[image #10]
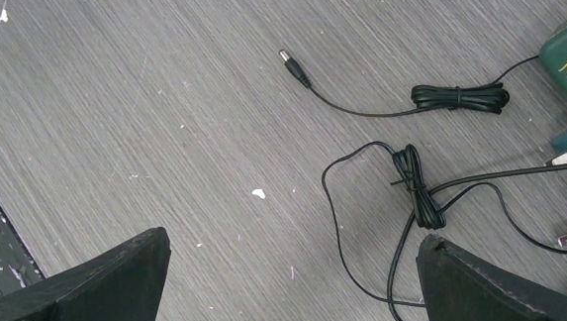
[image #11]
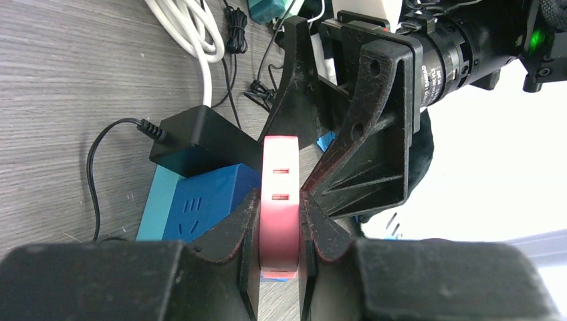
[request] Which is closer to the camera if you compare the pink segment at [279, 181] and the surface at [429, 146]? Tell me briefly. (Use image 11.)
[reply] The pink segment at [279, 181].
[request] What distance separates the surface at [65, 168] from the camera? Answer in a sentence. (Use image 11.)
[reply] It's roughly 17.2 cm from the lens.
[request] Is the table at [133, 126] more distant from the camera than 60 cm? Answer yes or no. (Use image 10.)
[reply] No.
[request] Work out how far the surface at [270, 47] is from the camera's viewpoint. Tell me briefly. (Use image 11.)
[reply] Roughly 38.9 cm.
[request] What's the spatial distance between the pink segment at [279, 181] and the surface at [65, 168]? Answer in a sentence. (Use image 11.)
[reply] That's roughly 13.9 cm.
